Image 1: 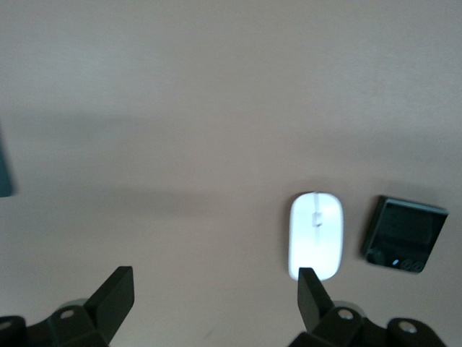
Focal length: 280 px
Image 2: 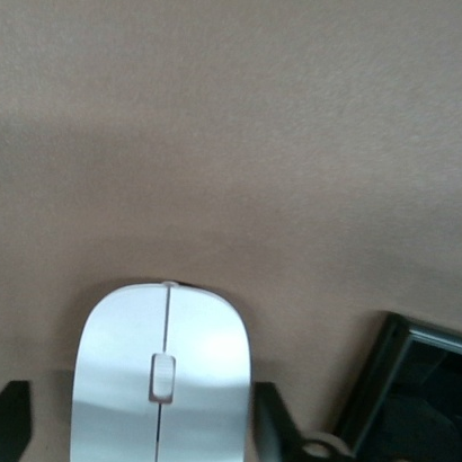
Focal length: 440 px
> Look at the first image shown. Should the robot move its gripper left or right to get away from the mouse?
Left.
